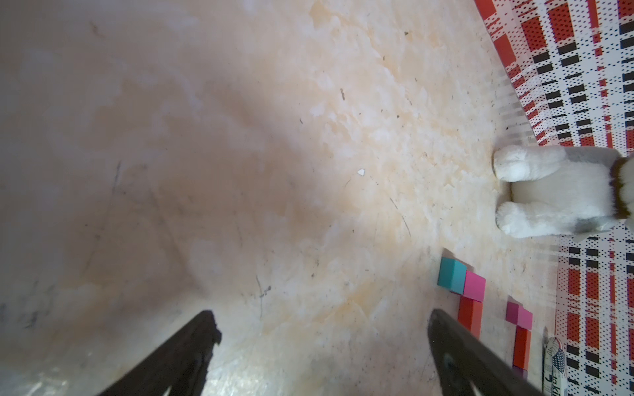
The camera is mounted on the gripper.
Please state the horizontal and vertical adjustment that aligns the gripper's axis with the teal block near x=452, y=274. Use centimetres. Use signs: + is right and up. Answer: 14, -9
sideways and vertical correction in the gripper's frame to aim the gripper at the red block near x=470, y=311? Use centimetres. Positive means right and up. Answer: 18, -14
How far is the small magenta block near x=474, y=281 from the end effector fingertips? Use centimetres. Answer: 25
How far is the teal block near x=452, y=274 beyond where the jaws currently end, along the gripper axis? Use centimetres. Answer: 11
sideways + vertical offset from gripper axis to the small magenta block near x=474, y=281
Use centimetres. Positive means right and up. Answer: 18, -12
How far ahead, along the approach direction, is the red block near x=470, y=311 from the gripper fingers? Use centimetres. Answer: 11
